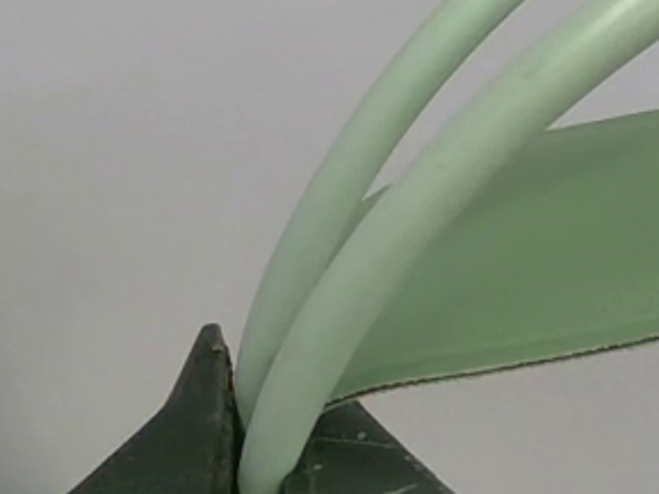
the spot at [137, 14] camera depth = 67.1 cm
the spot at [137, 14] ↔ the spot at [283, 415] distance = 61.4 cm
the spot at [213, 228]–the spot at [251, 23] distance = 17.0 cm
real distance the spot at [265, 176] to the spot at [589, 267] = 65.3 cm
